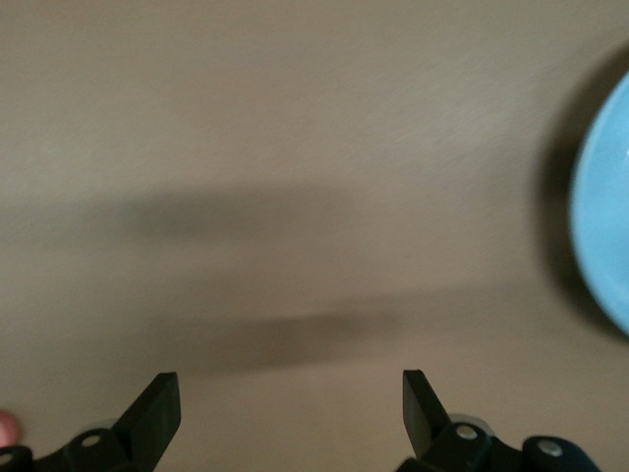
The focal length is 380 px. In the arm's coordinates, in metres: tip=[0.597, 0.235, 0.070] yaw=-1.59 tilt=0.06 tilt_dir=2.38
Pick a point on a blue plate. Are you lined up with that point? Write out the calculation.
Blue plate: at (600, 199)
Going straight down, the gripper lands at: (302, 314)
Gap right in the image ~ 0.171 m
Gap up in the image ~ 0.069 m
Image right, in the arm's axes = (cos(yaw), sin(yaw)) = (cos(-1.59), sin(-1.59)) = (-0.019, -1.000)
Image up, in the arm's axes = (-sin(yaw), cos(yaw)) = (1.000, -0.019)
Move = gap right * image right + gap up * image up = 0.171 * (-0.019, -1.000) + 0.069 * (1.000, -0.019) = (0.066, -0.172) m
Target = tip + move = (0.597, 0.235) + (0.066, -0.172) = (0.663, 0.063) m
Distance to move = sqrt(0.066**2 + (-0.172)**2) = 0.184 m
Lined up (within 0.02 m)? 0.184 >= 0.02, so no
